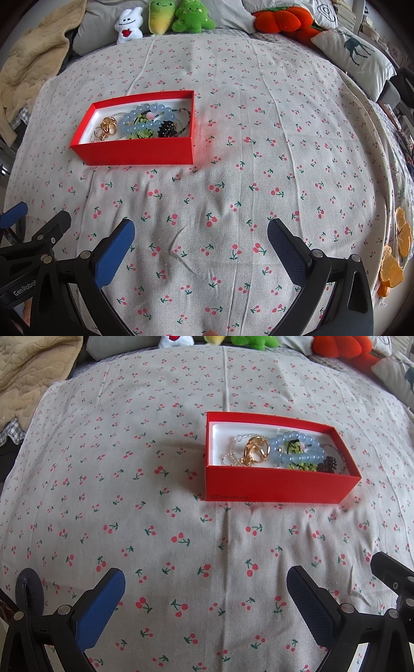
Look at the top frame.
Q: Estimate the distance between the camera and the dark charm @ (166, 129).
A: The camera is 18.4 cm from the dark charm @ (166, 129).
Q: Please compare pixel (201, 81) and pixel (141, 67) and say which is nearer to the camera.
A: That's pixel (201, 81).
Q: Camera-to-pixel (185, 191) range?
A: Depth: 19.9 cm.
Q: Pixel (90, 286) or pixel (228, 260), which one's closer?
A: That would be pixel (90, 286).
